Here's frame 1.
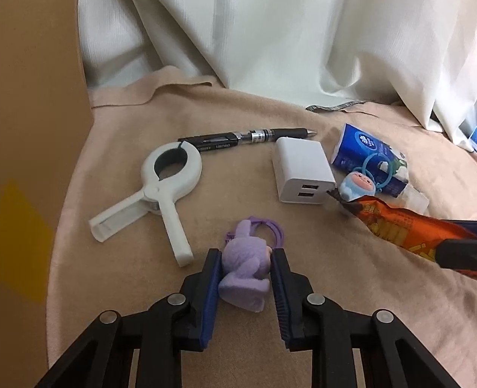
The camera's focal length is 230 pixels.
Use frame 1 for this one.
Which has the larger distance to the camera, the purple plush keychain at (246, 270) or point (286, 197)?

point (286, 197)

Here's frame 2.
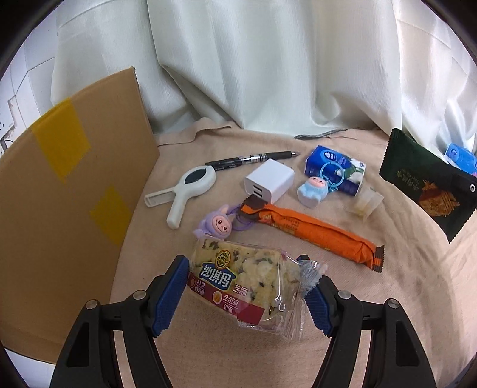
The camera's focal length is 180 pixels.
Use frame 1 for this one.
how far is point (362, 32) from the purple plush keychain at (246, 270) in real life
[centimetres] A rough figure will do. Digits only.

28

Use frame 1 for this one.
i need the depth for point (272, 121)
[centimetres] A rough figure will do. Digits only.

22

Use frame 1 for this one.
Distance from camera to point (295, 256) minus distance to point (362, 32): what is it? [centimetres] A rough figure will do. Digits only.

-6

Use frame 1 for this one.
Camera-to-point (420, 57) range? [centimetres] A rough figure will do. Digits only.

18

